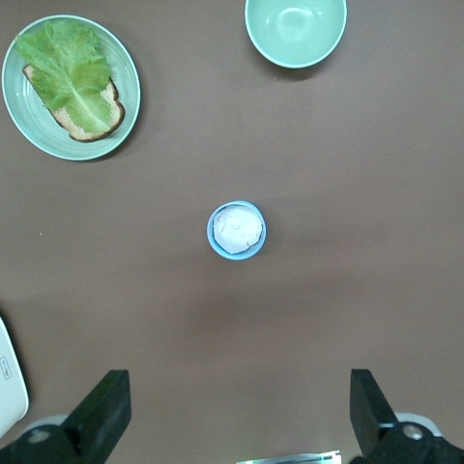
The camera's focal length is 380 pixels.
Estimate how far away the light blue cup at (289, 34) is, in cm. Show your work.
Physical span ≈ 12.7 cm
Edge pixels: (248, 34), (342, 34)
Span in the image = 342 - 248 = 94 px
Distance from the camera = focal length × physical span / span in the image = 380 × 12.7 / 94 = 51.3 cm
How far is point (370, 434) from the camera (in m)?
0.120
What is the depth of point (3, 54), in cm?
55.2
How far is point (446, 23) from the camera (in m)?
0.541
